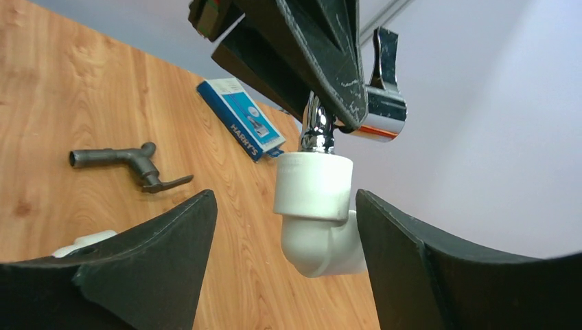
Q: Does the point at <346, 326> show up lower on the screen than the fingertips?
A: yes
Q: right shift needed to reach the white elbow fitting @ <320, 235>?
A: yes
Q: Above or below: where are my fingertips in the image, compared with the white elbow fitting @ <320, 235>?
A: above
